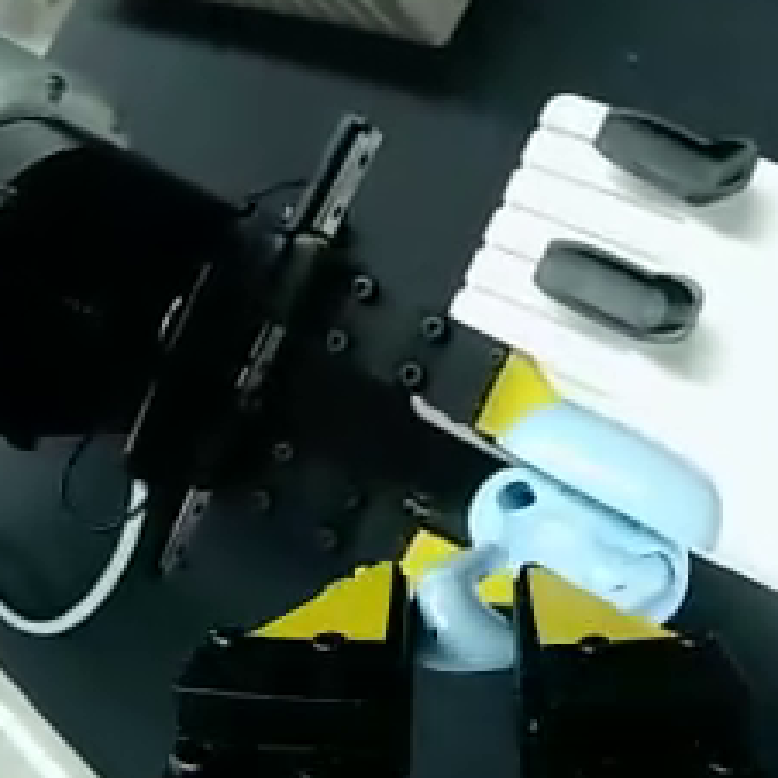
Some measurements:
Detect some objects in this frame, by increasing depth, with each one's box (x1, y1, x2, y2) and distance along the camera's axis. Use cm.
- black oval handle: [596, 107, 761, 207], 26.9 cm
- black oval handle: [534, 238, 702, 344], 27.1 cm

